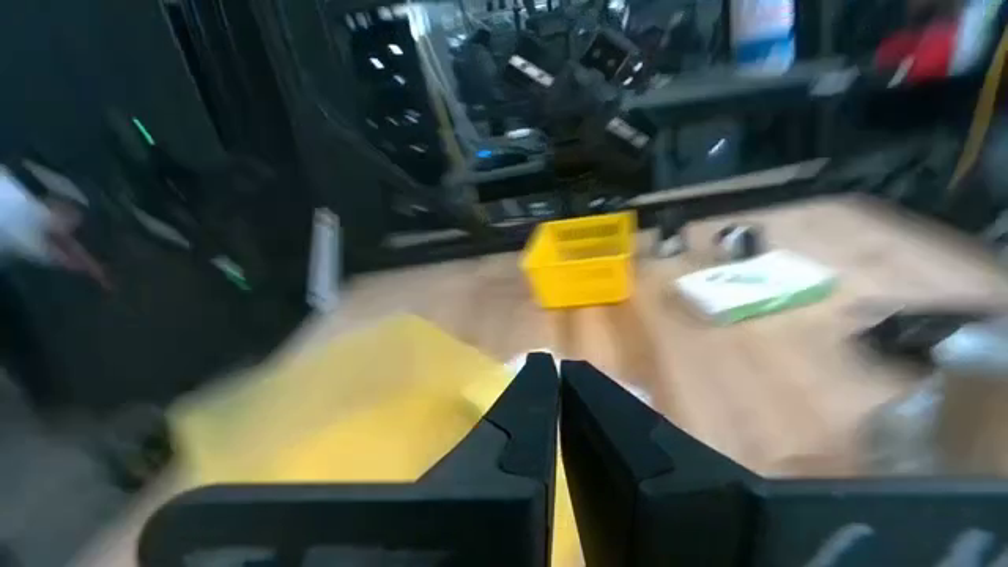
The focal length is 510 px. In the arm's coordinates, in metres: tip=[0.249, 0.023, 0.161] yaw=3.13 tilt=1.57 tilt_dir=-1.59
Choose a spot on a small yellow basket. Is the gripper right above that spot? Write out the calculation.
Small yellow basket: at (561, 281)
Going straight down, the gripper lands: below the picture
Gap right in the picture ≈ 0.006 m
Gap up in the picture ≈ 0.417 m
Picture right, in the arm's axes = (cos(yaw), sin(yaw)) = (cos(3.13), sin(3.13)) = (-1.000, 0.012)
Picture up, in the arm's axes = (-sin(yaw), cos(yaw)) = (-0.012, -1.000)
Move = gap right · picture right + gap up · picture up = 0.006 · (-1.000, 0.012) + 0.417 · (-0.012, -1.000) = (-0.011, -0.417) m
Target = tip + move = (0.249, 0.023) + (-0.011, -0.417) = (0.238, -0.394) m
Length of the move = √((-0.011)² + (-0.417)²) = 0.417 m
Lined up (within 0.02 m)? 0.417 ≥ 0.02, so no
